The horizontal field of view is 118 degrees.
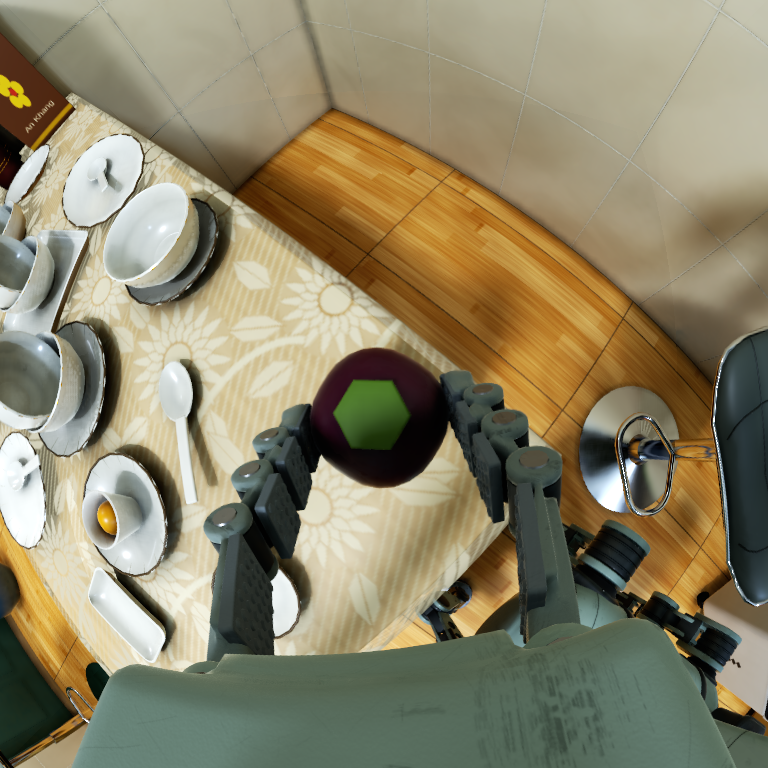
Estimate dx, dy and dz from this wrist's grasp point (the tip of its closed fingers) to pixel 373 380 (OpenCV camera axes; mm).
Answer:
(-2, -20, -13)

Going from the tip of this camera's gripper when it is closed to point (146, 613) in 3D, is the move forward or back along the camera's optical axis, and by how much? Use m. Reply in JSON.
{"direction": "forward", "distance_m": 0.110}

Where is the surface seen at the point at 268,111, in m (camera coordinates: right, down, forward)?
(-0.405, -0.955, 1.022)

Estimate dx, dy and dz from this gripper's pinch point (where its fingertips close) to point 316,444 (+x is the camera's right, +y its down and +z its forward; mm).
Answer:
(-26, 6, 1)

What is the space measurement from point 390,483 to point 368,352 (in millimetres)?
53

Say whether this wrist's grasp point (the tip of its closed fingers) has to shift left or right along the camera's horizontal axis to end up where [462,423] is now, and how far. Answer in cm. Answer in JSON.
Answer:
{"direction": "right", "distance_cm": 2.8}

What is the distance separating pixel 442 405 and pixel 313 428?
0.171 feet

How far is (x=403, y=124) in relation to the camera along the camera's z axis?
3.522 feet

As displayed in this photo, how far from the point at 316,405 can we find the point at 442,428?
5.1 cm

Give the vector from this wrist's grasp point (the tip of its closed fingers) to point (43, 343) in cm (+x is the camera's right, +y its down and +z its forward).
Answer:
(-35.5, -6.1, 12.6)

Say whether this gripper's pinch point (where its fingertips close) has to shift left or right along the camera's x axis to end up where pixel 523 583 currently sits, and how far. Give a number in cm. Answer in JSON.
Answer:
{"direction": "right", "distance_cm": 2.7}

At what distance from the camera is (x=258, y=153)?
1.15m

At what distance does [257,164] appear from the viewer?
3.885 ft

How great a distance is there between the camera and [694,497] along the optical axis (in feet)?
2.88

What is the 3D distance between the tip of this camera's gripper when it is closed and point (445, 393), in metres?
0.03

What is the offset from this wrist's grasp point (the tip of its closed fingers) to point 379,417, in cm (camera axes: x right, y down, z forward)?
(0.0, -0.6, -1.6)

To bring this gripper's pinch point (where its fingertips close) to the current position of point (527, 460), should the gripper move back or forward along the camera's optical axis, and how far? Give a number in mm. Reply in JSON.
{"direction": "back", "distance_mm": 61}

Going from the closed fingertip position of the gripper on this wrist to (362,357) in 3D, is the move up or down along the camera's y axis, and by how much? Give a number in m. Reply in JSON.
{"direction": "up", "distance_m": 0.029}

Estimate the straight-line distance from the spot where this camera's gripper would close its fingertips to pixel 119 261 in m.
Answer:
0.32

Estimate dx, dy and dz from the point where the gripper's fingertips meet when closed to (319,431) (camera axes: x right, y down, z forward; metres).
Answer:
(-0.024, 0.000, -0.005)
